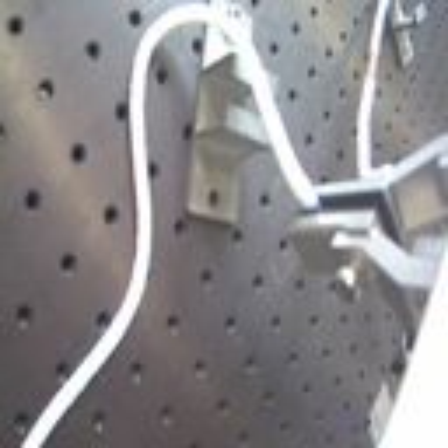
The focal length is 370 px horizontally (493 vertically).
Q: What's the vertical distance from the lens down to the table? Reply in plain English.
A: The camera is at 0.149 m.
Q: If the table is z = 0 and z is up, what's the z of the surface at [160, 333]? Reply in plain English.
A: Its height is 0.000 m.
